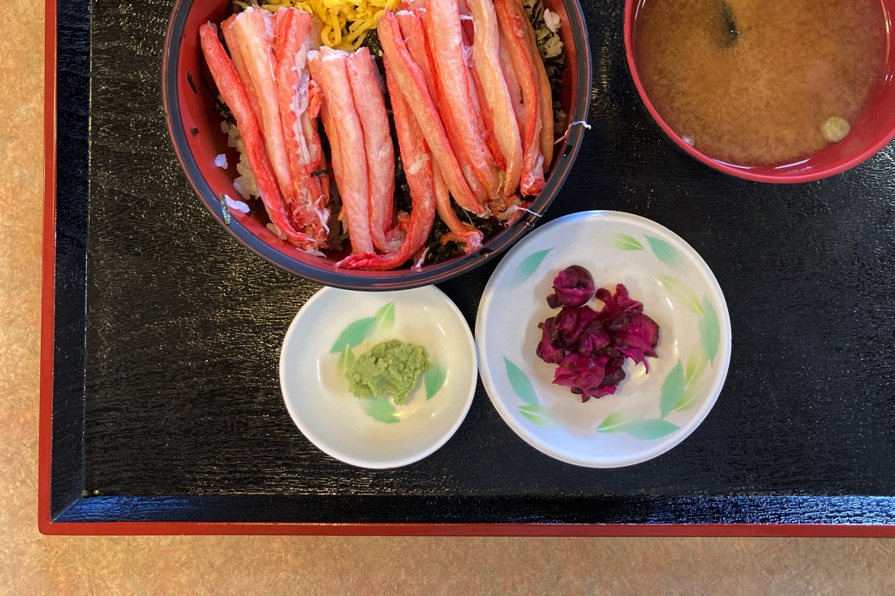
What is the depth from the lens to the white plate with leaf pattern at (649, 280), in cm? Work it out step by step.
Edges: (603, 210), (603, 467)
Real size parallel to the image plane ≈ 10.6 cm
Size in pixels = 467 − 210 = 257 px
Focal length ≈ 830 px
Distance from the camera = focal length × real size ÷ size in pixels = 830 × 10.6 ÷ 257 = 34.2 cm
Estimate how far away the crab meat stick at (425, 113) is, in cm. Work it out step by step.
Edges: (380, 18), (472, 212)
Real size parallel to the image plane ≈ 7.9 cm
Size in pixels = √((472 − 380)² + (212 − 18)²) = 215 px
Distance from the camera = focal length × real size ÷ size in pixels = 830 × 7.9 ÷ 215 = 30.5 cm
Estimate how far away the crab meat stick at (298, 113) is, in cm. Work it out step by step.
Edges: (289, 8), (315, 248)
Real size parallel to the image plane ≈ 8.9 cm
Size in pixels = √((315 − 289)² + (248 − 8)²) = 241 px
Distance from the camera = focal length × real size ÷ size in pixels = 830 × 8.9 ÷ 241 = 30.7 cm
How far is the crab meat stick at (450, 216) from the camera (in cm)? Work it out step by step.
Edges: (432, 166), (482, 244)
Real size parallel to the image plane ≈ 3.5 cm
Size in pixels = √((482 − 432)² + (244 − 166)²) = 93 px
Distance from the camera = focal length × real size ÷ size in pixels = 830 × 3.5 ÷ 93 = 31.2 cm
